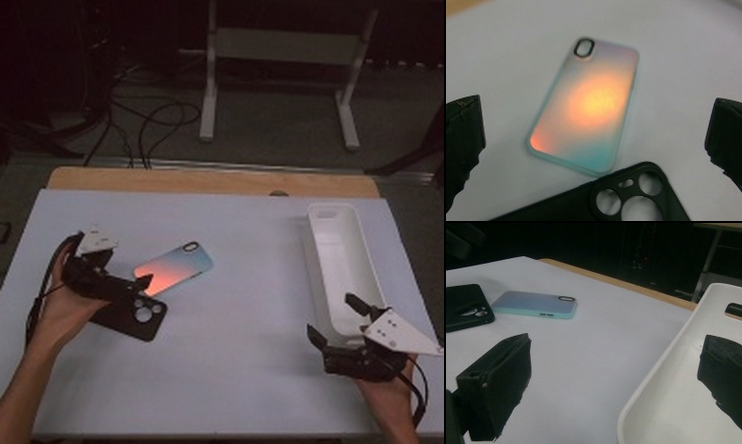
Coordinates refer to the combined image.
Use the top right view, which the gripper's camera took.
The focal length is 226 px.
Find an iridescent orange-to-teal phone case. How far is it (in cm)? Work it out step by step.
Location: (587, 107)
Opposite edges: (549, 95), (625, 115)
Span in the image = sqrt((625 - 549)^2 + (115 - 95)^2) = 79 px
True span ≈ 7.5 cm
Depth = focal length * true span / span in the image = 226 * 7.5 / 79 = 21.5 cm
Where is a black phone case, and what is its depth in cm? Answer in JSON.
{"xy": [613, 200], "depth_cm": 16.5}
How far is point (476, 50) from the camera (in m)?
0.256
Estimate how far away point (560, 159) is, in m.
0.188
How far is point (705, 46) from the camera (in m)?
0.269
